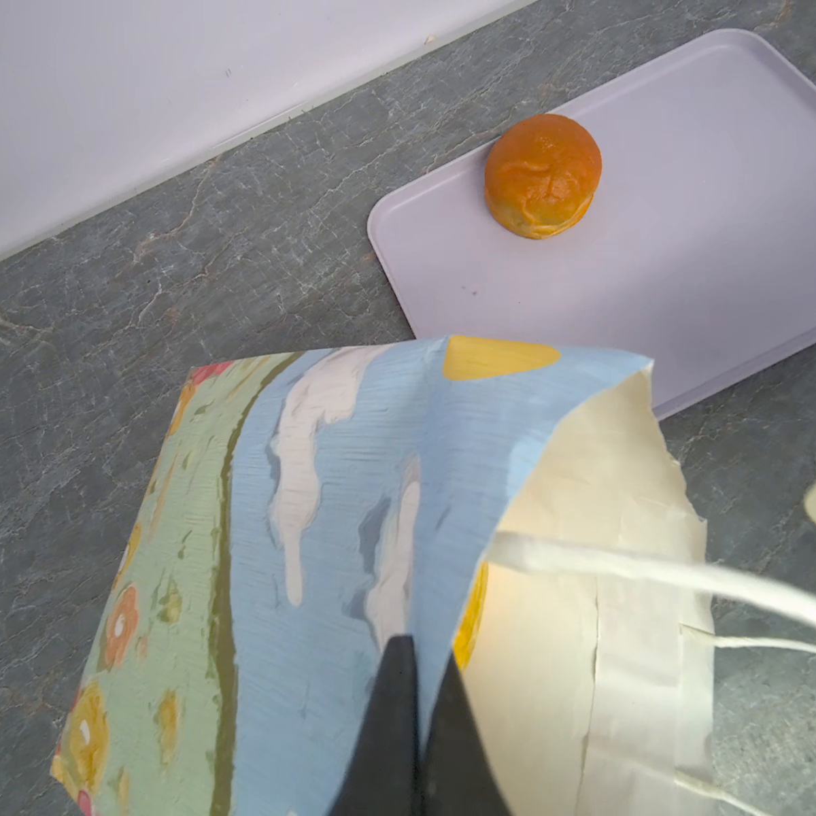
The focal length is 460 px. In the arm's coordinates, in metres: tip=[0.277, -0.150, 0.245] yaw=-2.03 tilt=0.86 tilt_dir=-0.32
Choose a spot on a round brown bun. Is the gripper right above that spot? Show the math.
Round brown bun: at (543, 162)
Spot straight below the gripper: (458, 623)
Error right in the picture ≈ 0.083 m
Error up in the picture ≈ 0.303 m
Picture right, in the arm's axes = (cos(yaw), sin(yaw)) = (cos(-2.03), sin(-2.03)) = (-0.443, -0.896)
Picture up, in the arm's axes = (-sin(yaw), cos(yaw)) = (0.896, -0.443)
Move = error right × picture right + error up × picture up = 0.083 × (-0.443, -0.896) + 0.303 × (0.896, -0.443) = (0.235, -0.209) m
Target = tip + move = (0.277, -0.150) + (0.235, -0.209) = (0.512, -0.359) m
Length of the move = √(0.235² + (-0.209)²) = 0.314 m
Lined up (within 0.02 m)? 0.314 ≥ 0.02, so no
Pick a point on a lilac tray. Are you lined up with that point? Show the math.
Lilac tray: at (761, 228)
Spot straight below the gripper: (458, 623)
Error right in the picture ≈ 0.247 m
Error up in the picture ≈ 0.261 m
Picture right, in the arm's axes = (cos(yaw), sin(yaw)) = (cos(-2.03), sin(-2.03)) = (-0.443, -0.896)
Picture up, in the arm's axes = (-sin(yaw), cos(yaw)) = (0.896, -0.443)
Move = error right × picture right + error up × picture up = 0.247 × (-0.443, -0.896) + 0.261 × (0.896, -0.443) = (0.124, -0.337) m
Target = tip + move = (0.277, -0.150) + (0.124, -0.337) = (0.401, -0.487) m
Length of the move = √(0.124² + (-0.337)²) = 0.359 m
Lined up (within 0.02 m)? 0.359 ≥ 0.02, so no
